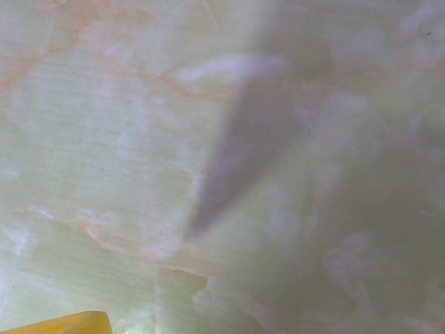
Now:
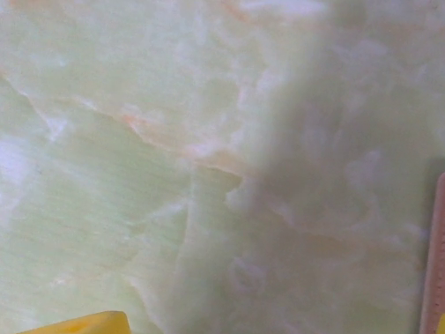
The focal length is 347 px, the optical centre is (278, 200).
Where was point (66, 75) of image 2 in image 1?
[19, 185]
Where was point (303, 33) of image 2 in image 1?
[258, 98]
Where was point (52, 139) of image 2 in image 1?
[18, 253]
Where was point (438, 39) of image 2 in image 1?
[435, 76]
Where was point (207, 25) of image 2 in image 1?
[148, 108]
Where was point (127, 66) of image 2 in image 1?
[74, 168]
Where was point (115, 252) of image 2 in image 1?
out of view
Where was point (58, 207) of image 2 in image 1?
[34, 320]
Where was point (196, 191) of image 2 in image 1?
[162, 296]
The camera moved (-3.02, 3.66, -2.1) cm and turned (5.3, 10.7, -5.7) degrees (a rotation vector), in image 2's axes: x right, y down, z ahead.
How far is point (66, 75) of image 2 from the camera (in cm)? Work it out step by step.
Same point in image 1: (19, 185)
Lens distortion: small
With the camera's turn undone = (19, 185) rotated by (-5.3, -10.7, 5.7) degrees = (-97, 183)
Parallax in x = -97 - 66 = -163 px
Pixels from centre = -97 - 278 = -375 px
Depth = (focal length * move right - pixels from centre * move ahead) / parallax = (347 * (-3.02) - (-375) * (-2.1)) / (-163) = (-1047.94 - 787.5) / (-163) = -1835.44 / (-163) = 11.3 cm
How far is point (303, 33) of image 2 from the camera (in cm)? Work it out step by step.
Same point in image 1: (258, 98)
Lens distortion: small
With the camera's turn undone = (258, 98) rotated by (-5.3, -10.7, 5.7) degrees = (202, 125)
Parallax in x = 202 - 303 = -101 px
Pixels from centre = 202 - 278 = -76 px
Depth = (focal length * move right - pixels from centre * move ahead) / parallax = (347 * (-3.02) - (-76) * (-2.1)) / (-101) = (-1047.94 - 159.6) / (-101) = -1207.54 / (-101) = 12.0 cm
